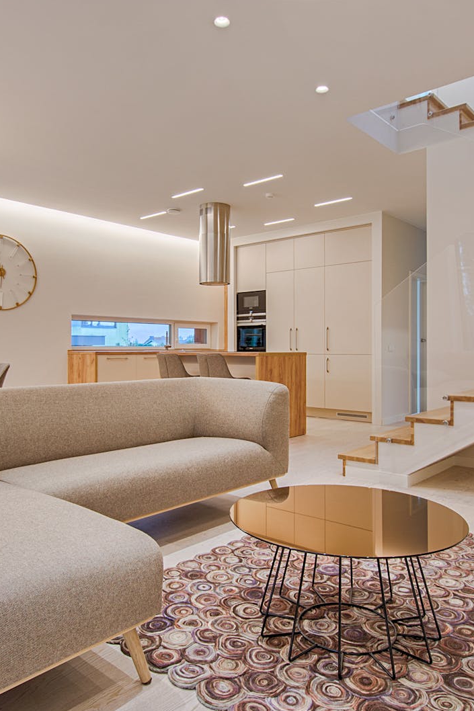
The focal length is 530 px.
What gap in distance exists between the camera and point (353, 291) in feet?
23.1

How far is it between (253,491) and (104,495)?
1.52 meters

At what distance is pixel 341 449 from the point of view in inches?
195

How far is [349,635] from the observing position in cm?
171

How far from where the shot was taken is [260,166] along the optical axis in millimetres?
5016

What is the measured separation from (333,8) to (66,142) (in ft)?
8.27

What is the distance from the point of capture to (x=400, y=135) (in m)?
4.74

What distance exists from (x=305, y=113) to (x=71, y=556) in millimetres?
3560

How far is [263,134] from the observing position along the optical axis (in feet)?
14.0

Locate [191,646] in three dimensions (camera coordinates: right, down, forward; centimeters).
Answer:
(-14, 92, 164)

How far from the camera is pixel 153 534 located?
2646mm

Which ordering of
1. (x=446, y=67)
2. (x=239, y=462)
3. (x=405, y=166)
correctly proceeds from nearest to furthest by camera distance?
(x=239, y=462) → (x=446, y=67) → (x=405, y=166)

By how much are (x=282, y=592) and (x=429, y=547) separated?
28.7 inches

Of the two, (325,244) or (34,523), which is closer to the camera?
(34,523)

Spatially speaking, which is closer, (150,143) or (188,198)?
(150,143)

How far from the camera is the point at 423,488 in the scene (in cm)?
372

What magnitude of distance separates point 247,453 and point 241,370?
3.59 metres

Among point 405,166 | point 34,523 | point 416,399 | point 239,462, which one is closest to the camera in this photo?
point 34,523

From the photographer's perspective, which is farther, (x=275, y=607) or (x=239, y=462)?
(x=239, y=462)

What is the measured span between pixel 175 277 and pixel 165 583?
6.39 metres

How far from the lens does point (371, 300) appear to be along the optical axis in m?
6.86

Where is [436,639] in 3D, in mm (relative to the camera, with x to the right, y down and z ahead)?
(641, 916, 1691)

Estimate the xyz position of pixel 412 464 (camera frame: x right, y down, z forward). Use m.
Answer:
(1.25, 0.78, 3.76)
